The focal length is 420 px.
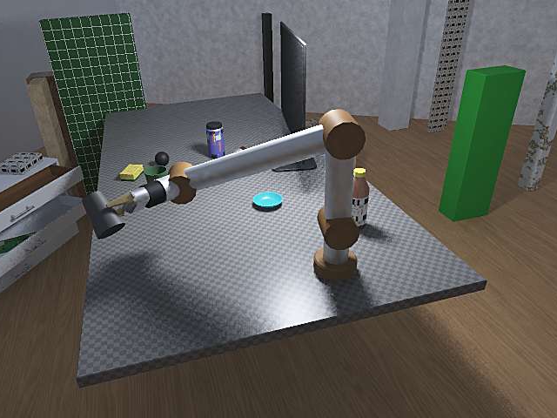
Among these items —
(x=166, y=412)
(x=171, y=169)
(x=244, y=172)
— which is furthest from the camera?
(x=166, y=412)

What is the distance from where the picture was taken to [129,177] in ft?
4.91

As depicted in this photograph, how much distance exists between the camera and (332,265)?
100.9cm

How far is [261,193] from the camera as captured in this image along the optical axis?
1.36 meters

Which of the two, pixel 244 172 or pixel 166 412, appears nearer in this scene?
pixel 244 172

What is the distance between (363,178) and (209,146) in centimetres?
73.2

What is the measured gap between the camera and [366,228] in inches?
47.68

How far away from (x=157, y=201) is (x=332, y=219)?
413mm

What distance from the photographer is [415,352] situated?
5.264 ft

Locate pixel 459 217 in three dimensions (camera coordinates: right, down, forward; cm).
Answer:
(99.3, 4.4, 238.7)

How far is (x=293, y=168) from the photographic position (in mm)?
1551

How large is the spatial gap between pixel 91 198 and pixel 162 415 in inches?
33.78

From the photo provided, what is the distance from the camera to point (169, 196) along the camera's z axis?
3.284 ft

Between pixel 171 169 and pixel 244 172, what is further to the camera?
pixel 171 169

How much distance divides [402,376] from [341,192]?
0.91 metres

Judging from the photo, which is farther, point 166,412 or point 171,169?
point 166,412

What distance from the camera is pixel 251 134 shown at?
1.91 meters

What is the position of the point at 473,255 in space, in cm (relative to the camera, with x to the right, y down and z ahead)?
(94.8, 22.6, 212.2)

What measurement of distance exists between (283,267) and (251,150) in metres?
0.31

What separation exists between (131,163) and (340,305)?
109.3 centimetres

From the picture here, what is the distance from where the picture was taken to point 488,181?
232.5 cm

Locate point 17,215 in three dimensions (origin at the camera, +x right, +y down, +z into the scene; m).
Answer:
(-1.108, 0.027, 1.703)

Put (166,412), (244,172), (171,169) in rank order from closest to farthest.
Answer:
(244,172) → (171,169) → (166,412)
